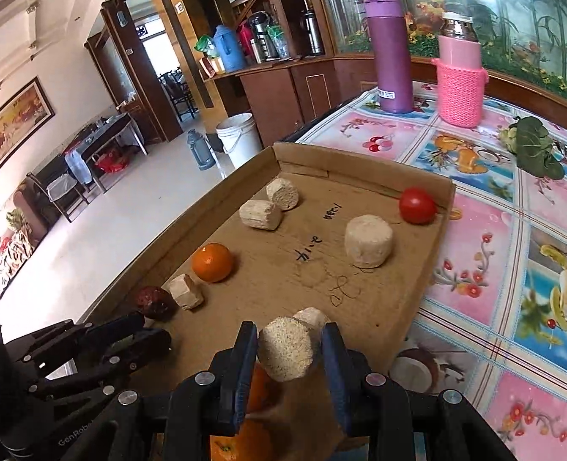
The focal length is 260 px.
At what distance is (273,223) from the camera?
0.23 m

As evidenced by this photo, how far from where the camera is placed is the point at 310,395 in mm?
129

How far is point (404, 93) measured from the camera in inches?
14.15

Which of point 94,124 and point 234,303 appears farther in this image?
point 94,124

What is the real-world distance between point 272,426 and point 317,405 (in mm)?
30

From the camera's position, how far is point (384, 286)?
17.0 cm

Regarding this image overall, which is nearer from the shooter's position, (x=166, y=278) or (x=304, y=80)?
(x=166, y=278)

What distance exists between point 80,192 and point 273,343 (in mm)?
4031

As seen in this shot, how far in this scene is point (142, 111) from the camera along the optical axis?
310.3 centimetres

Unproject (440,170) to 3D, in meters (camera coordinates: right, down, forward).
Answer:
(0.175, -0.072, 0.248)

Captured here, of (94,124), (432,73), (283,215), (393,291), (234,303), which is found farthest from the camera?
(94,124)

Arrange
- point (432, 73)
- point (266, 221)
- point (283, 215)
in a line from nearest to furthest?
1. point (266, 221)
2. point (283, 215)
3. point (432, 73)

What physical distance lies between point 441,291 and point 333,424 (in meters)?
0.12

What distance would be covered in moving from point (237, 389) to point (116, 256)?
6.761 ft

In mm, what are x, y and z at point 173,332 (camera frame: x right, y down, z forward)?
(-89, 80, 183)

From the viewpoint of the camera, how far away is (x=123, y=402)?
56mm

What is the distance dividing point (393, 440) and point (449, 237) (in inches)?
7.43

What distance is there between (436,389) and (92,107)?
541.0 centimetres

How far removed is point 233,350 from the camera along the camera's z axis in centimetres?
9.1

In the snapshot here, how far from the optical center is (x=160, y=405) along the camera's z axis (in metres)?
0.06

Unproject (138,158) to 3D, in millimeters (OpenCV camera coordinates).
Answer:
(-2094, -1101, 3277)

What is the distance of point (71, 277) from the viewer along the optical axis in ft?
5.70

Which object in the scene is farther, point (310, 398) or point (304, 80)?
point (304, 80)
